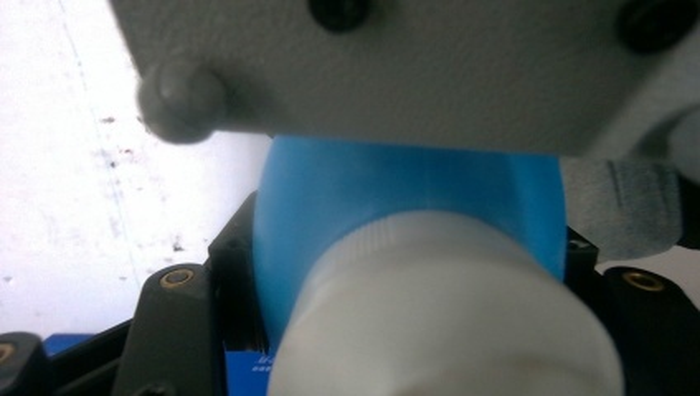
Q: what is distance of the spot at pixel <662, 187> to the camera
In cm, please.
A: 33 cm
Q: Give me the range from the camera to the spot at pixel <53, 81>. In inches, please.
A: 10 in
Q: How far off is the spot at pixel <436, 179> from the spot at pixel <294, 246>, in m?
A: 0.04 m
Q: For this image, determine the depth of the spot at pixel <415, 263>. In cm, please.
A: 6 cm
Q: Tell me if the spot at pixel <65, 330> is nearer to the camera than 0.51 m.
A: yes
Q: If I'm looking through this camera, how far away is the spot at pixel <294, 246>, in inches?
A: 3 in
